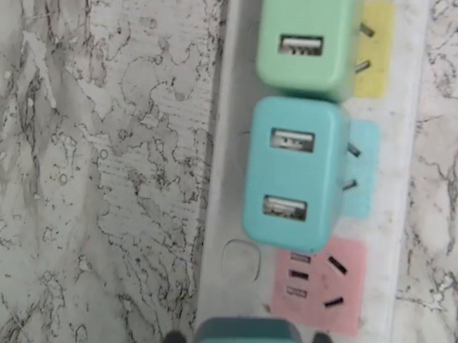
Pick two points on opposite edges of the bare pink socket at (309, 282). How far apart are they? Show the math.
Real span ≈ 3.3 cm
Opposite edges: (274, 278), (362, 289)
Span in pixels = √((362 − 274)² + (289 − 278)²) = 89 px
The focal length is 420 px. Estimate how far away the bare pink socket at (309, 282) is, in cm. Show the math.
Distance = focal length × real span / span in pixels = 420 × 3.3 / 89 = 15.6 cm
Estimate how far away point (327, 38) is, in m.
0.114
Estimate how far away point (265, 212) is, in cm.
12.1
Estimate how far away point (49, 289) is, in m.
0.241
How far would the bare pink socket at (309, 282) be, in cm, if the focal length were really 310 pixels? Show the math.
Distance = focal length × real span / span in pixels = 310 × 3.3 / 89 = 11.5 cm
